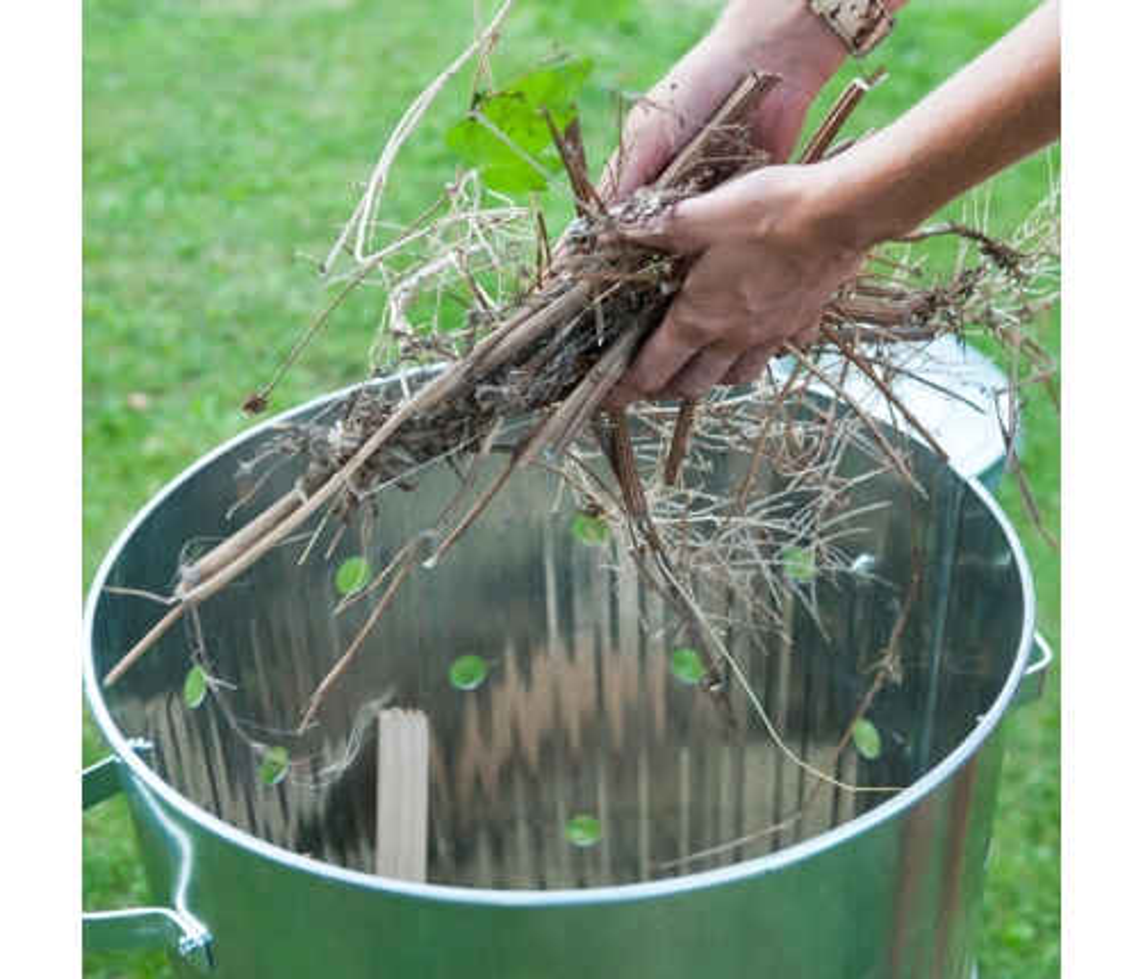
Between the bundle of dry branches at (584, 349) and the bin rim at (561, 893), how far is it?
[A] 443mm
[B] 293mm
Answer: [B] 293mm
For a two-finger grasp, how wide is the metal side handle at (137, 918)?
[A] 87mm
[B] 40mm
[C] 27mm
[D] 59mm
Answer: [B] 40mm
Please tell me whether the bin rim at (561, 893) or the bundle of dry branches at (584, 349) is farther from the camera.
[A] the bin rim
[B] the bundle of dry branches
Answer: [B] the bundle of dry branches
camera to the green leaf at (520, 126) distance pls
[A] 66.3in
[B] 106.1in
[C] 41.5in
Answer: [C] 41.5in
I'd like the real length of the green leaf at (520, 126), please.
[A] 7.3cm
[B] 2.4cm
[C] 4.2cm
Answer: [A] 7.3cm
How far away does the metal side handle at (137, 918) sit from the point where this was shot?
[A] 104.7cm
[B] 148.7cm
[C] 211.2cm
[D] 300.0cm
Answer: [A] 104.7cm
